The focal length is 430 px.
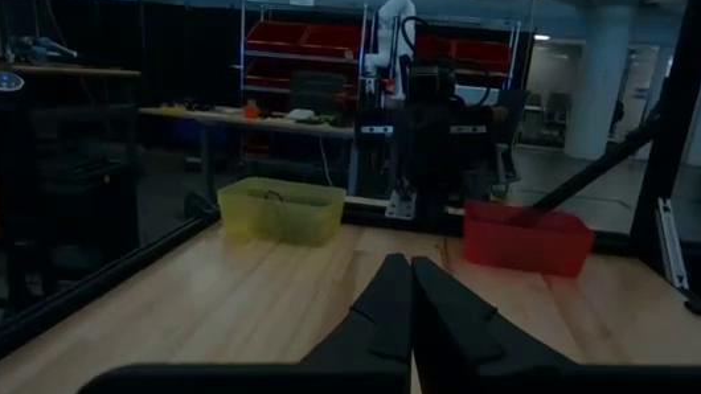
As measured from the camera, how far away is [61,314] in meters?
0.434

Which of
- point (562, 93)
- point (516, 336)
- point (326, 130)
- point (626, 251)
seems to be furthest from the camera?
point (562, 93)

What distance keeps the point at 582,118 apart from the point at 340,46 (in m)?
2.546

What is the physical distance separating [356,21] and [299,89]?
82.0 centimetres

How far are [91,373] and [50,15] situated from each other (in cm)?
418.5

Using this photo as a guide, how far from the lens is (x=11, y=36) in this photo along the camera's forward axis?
3.276m

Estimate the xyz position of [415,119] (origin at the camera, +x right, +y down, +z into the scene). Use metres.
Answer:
(0.092, -0.107, 0.595)

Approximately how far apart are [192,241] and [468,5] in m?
4.090

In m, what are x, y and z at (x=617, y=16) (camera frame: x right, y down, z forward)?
(2.628, -1.781, 4.062)

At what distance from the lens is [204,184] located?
360.1cm

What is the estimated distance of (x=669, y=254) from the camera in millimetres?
623

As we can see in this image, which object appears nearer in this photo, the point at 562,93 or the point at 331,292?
the point at 331,292

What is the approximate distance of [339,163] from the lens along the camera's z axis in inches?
127.24

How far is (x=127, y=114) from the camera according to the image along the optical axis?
11.956 ft

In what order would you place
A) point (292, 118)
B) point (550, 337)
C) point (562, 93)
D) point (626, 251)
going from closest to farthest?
point (550, 337)
point (626, 251)
point (292, 118)
point (562, 93)

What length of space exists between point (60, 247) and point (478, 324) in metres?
2.407

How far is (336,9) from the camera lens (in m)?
3.657

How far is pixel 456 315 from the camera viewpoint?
7.2 cm

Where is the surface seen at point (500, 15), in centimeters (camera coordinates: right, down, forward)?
(143.8, -173.9, 402.9)

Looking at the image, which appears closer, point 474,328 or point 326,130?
point 474,328

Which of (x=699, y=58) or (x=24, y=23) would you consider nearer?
(x=699, y=58)

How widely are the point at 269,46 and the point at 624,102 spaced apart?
137.88 inches

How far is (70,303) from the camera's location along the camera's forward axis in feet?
1.465
